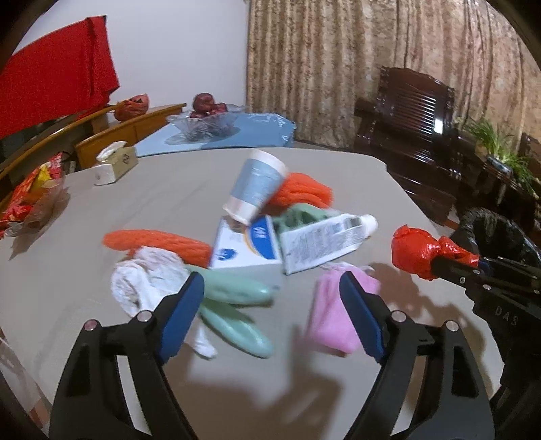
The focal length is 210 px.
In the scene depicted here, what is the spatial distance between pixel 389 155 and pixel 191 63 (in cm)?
186.8

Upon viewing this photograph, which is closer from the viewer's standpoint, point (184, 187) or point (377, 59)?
point (184, 187)

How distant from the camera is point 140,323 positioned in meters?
0.062

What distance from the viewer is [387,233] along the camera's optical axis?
0.263 metres

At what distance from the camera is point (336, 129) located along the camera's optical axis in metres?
2.002

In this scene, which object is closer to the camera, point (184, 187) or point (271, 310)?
point (271, 310)

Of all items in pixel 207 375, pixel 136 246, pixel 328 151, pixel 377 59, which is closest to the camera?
pixel 207 375

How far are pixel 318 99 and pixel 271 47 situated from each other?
865 millimetres

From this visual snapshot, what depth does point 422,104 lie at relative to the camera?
3.955ft

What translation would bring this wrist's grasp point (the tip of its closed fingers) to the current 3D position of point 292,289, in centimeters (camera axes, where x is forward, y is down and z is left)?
(6.9, 3.2, -2.1)

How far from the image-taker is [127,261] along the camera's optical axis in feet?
0.533

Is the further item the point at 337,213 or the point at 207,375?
the point at 337,213

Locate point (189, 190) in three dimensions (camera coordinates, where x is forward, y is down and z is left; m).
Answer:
(0.354, -0.058, 0.150)

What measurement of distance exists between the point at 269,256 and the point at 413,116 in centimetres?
188.8

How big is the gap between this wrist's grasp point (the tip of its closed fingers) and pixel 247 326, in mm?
56

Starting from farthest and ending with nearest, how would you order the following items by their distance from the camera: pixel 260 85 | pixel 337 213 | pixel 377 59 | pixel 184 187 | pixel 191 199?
pixel 260 85 → pixel 377 59 → pixel 184 187 → pixel 191 199 → pixel 337 213

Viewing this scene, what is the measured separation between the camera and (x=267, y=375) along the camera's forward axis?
13.2 cm

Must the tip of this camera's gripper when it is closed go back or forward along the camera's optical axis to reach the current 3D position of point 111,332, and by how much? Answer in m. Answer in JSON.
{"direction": "back", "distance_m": 0.075}

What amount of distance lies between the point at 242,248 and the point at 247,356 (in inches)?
3.62

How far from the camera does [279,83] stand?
1989 millimetres

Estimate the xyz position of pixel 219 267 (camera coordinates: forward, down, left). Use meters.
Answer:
(0.151, 0.034, 0.039)

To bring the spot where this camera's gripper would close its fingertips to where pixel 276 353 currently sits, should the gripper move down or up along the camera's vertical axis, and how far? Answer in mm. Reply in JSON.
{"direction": "down", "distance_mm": 74}

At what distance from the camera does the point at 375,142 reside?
114.3cm

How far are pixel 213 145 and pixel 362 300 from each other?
0.568 meters

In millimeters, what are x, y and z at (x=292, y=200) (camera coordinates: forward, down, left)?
(246, -26, -25)

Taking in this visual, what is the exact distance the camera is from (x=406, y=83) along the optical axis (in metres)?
1.206

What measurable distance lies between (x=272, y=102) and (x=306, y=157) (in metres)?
2.117
